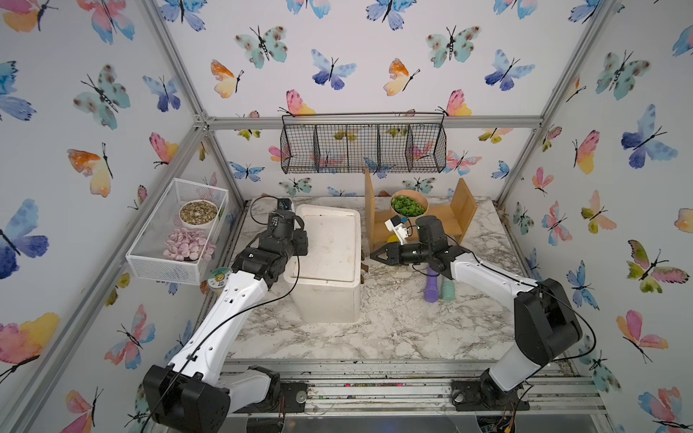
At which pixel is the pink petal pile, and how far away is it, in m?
(182, 243), 0.636 m
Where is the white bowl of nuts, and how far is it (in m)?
(196, 213), 0.736 m
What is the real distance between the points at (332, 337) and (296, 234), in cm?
38.1
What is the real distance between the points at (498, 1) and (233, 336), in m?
1.011
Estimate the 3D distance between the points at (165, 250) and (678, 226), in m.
1.121
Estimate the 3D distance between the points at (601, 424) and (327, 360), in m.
0.750
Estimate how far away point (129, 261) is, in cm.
59.5
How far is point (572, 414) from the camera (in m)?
0.742
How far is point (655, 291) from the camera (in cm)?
60.4
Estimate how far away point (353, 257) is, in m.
0.759
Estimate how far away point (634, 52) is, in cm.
65.9
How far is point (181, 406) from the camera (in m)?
0.374
